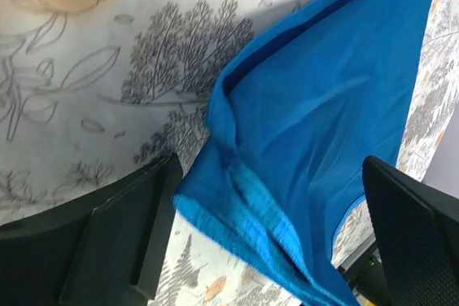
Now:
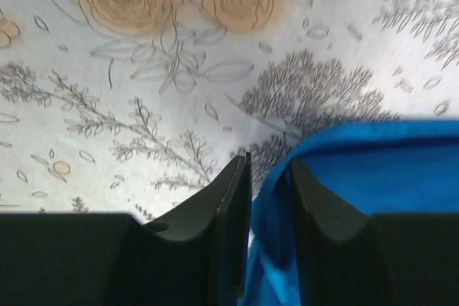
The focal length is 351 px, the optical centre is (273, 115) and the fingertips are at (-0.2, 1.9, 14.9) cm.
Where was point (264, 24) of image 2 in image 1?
out of view
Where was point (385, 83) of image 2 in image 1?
[250, 6]
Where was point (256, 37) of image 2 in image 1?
[108, 9]
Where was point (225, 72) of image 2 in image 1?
[89, 71]
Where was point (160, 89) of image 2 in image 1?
[8, 136]
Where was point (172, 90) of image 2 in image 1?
[26, 129]
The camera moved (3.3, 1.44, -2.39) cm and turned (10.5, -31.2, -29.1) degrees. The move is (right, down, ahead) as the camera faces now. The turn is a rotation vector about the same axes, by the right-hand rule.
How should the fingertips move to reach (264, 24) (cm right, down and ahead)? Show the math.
Match in image 1: out of view, so can't triangulate
Depth by eye ~ 13.7 cm
Right of the camera = (x - centre x) * depth / focal length = (264 - 273) * 13.7 / 351 = -0.4 cm
Down from the camera = (y - centre y) * depth / focal length = (24 - 115) * 13.7 / 351 = -3.6 cm
From the fingertips = (right, down, depth) - fingertips = (-0.4, -3.6, 13.7) - (-0.2, 1.9, 14.9) = (-0.2, -5.5, -1.2) cm
Between the fingers? no
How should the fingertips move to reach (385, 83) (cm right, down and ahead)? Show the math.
Match in image 1: (250, 6)
Lens distortion: small
Corrected for the turn = (250, 6) rotated by (-10.5, 31.2, 29.1) degrees = (493, 116)
Disparity in x = 493 - 385 = 108 px
Pixels from centre = 493 - 273 = 220 px
Depth = (focal length * move right - pixels from centre * move ahead) / disparity = (351 * 3.3 - 220 * (-2.39)) / 108 = (1158.3 - (-525.8)) / 108 = 1684.1 / 108 = 15.6 cm
Right of the camera = (x - centre x) * depth / focal length = (385 - 273) * 15.6 / 351 = 5.0 cm
Down from the camera = (y - centre y) * depth / focal length = (83 - 115) * 15.6 / 351 = -1.4 cm
From the fingertips = (right, down, depth) - fingertips = (5.0, -1.4, 15.6) - (-0.2, 1.9, 14.9) = (5.2, -3.3, 0.7) cm
Between the fingers? no
